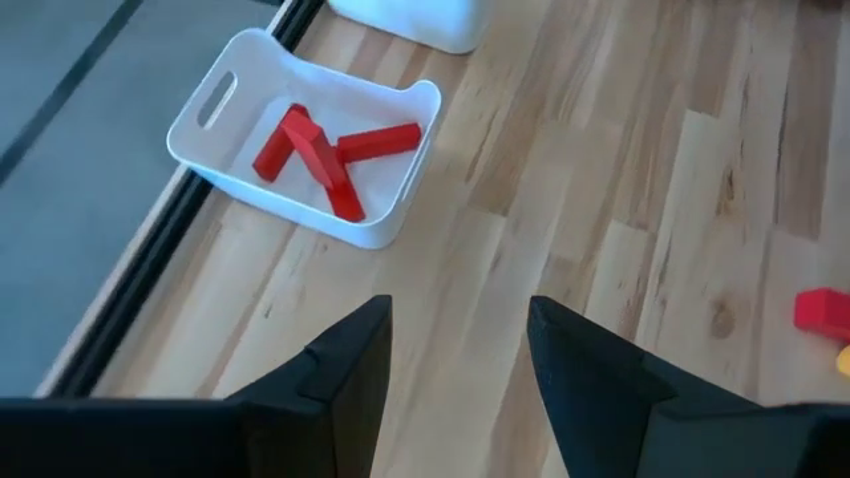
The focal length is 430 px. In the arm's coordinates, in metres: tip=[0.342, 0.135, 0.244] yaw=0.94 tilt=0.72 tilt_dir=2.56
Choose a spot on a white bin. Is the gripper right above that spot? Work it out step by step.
White bin: pixel (385, 219)
Spot straight below the gripper: (457, 382)
Error right in the picture ≈ -0.050 m
Error up in the picture ≈ 0.109 m
Picture right, in the arm's axes = (cos(yaw), sin(yaw)) = (cos(0.94), sin(0.94)) = (0.590, 0.808)
Picture up, in the arm's axes = (-sin(yaw), cos(yaw)) = (-0.808, 0.590)
Move = error right × picture right + error up × picture up = -0.050 × (0.590, 0.808) + 0.109 × (-0.808, 0.590) = (-0.118, 0.024) m
Target = tip + move = (0.342, 0.135) + (-0.118, 0.024) = (0.224, 0.159) m
Distance to move = √((-0.118)² + 0.024²) = 0.120 m
Lined up (within 0.02 m)? 0.120 ≥ 0.02, so no
